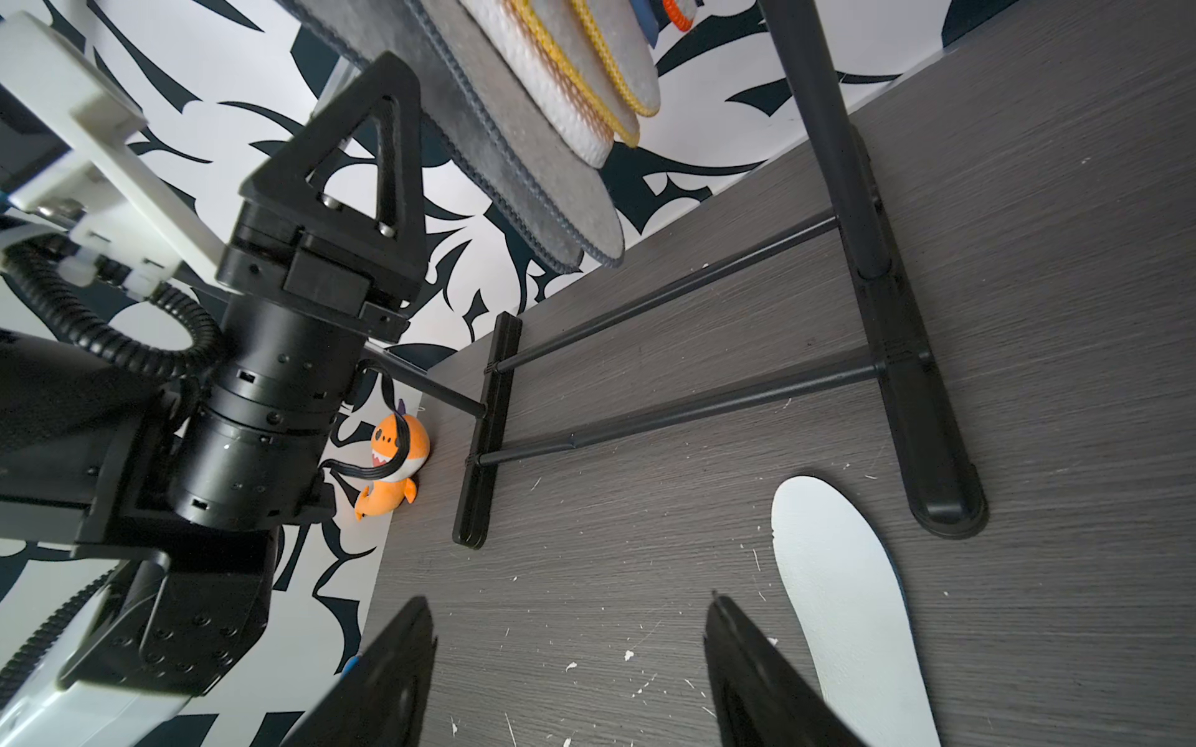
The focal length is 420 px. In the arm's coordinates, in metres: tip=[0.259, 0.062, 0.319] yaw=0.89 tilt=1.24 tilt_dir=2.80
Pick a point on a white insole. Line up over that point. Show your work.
White insole: pixel (832, 558)
Spot straight below the gripper: (895, 679)
Gap right in the image ≈ -0.013 m
Gap up in the image ≈ 0.070 m
Image right, in the arm's axes = (cos(yaw), sin(yaw)) = (cos(0.89), sin(0.89)) = (0.629, 0.777)
Image up, in the arm's axes = (-sin(yaw), cos(yaw)) = (-0.777, 0.629)
Move = gap right × image right + gap up × image up = -0.013 × (0.629, 0.777) + 0.070 × (-0.777, 0.629) = (-0.063, 0.034) m
Target = tip + move = (0.259, 0.062) + (-0.063, 0.034) = (0.196, 0.096) m
Distance to move = √((-0.063)² + 0.034²) = 0.072 m
Lined up to begin with (within 0.02 m)? 0.072 ≥ 0.02, so no
